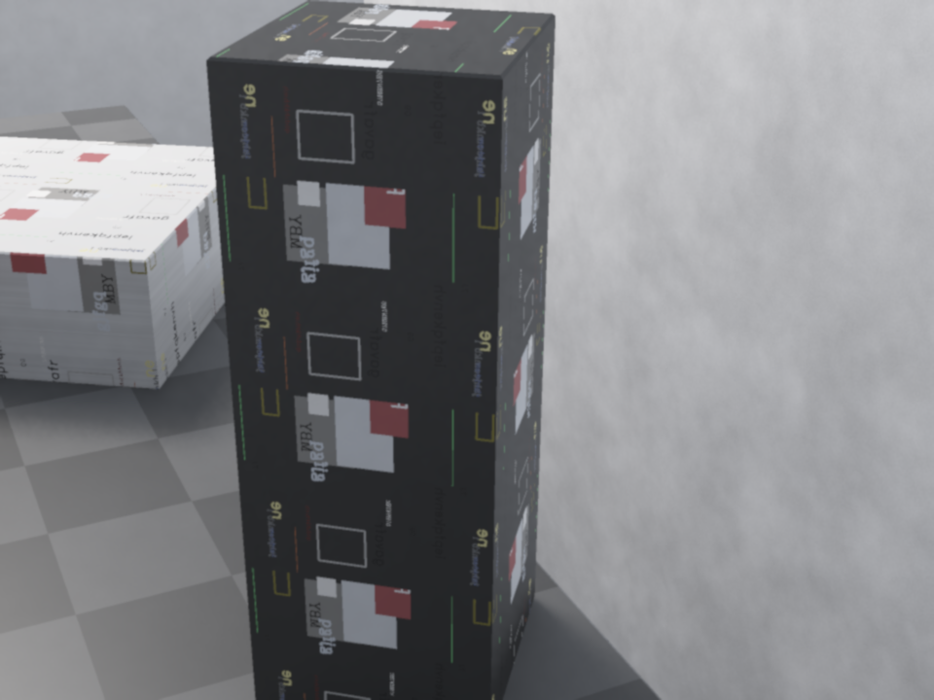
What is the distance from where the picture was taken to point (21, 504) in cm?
50.6

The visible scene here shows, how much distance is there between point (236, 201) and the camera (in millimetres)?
334

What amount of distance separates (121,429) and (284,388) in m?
0.227

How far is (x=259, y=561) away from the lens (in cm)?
38.1

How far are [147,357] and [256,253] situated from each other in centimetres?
26.2

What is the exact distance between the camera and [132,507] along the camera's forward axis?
50.4 centimetres

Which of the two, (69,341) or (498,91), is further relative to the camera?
(69,341)

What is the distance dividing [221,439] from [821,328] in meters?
0.281

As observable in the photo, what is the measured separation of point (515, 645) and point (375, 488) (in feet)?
0.297

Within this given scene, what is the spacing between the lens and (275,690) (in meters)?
0.400

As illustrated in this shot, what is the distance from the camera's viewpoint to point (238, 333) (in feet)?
1.149

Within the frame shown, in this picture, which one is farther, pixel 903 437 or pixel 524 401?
pixel 903 437

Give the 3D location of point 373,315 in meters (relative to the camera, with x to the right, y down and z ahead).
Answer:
(-0.024, -0.009, 0.339)

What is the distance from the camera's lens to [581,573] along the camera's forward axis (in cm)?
90.3

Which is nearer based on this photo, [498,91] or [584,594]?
[498,91]

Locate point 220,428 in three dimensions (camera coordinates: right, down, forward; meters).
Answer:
(-0.104, 0.033, 0.560)

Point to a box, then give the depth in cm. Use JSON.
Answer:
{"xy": [385, 340], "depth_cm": 34.1}

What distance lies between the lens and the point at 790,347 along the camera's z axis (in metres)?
0.648
